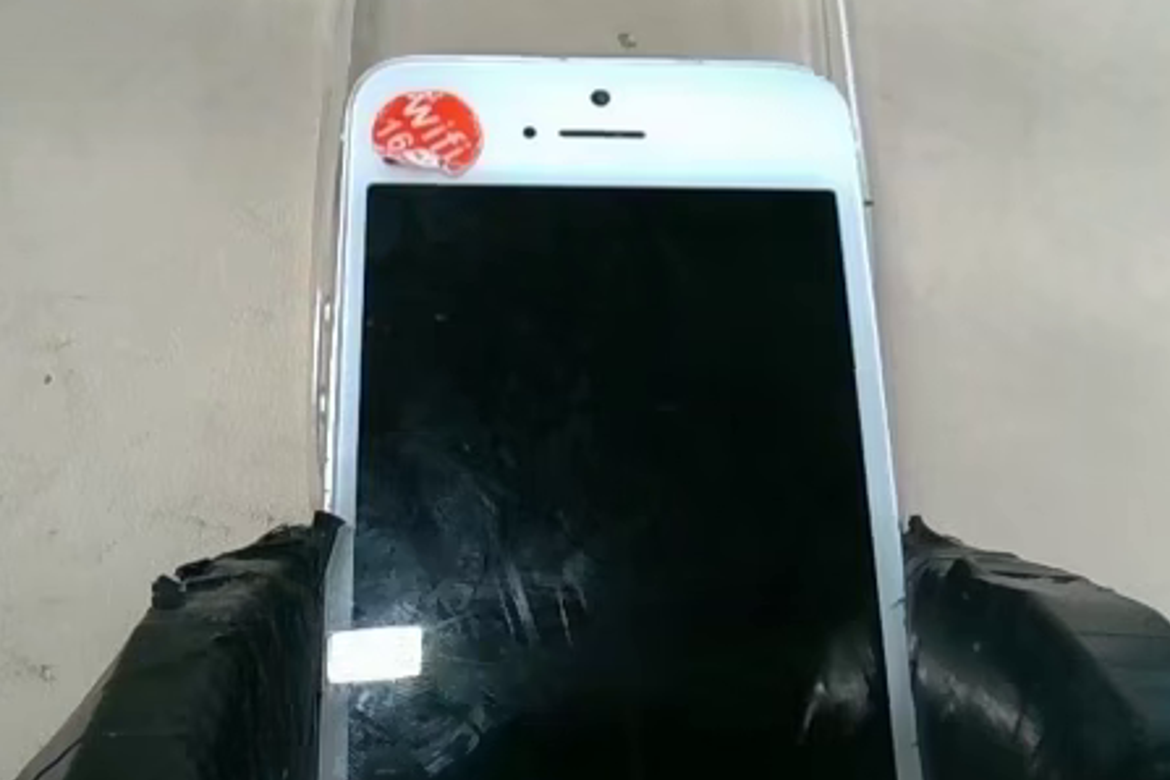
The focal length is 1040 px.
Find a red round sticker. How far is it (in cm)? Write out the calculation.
Location: (425, 129)
Endpoints: (375, 118), (480, 140)
Size in pixels = sqrt((480 - 375)^2 + (140 - 118)^2) = 107 px
Actual size ≈ 1.2 cm
Distance from the camera = focal length * actual size / size in pixels = 1040 * 1.2 / 107 = 11.7 cm
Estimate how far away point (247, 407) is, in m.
0.118
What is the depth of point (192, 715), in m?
0.064
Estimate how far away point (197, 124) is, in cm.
12.6
